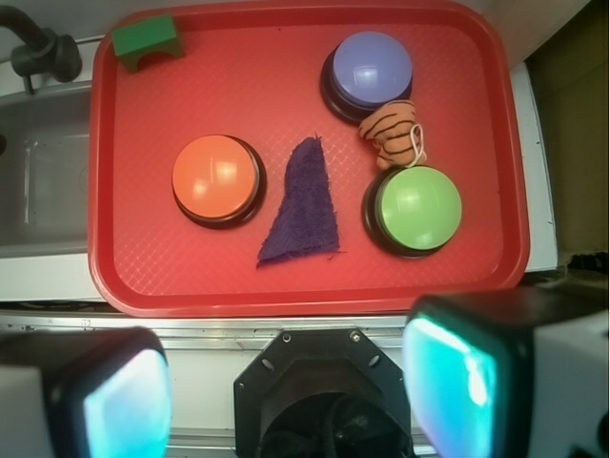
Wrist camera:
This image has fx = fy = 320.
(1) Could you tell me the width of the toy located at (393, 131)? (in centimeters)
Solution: 4.2
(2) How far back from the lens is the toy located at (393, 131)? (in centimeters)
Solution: 26.0
